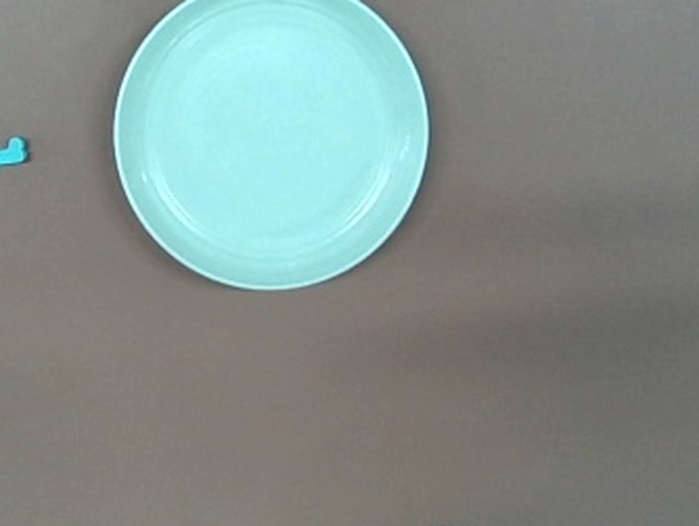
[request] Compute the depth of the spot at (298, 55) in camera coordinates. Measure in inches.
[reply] 20.3 in
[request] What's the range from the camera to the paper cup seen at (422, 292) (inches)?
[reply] I'd need a view that shows the paper cup, and this one doesn't.
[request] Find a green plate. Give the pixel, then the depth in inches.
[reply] (271, 130), 20.8 in
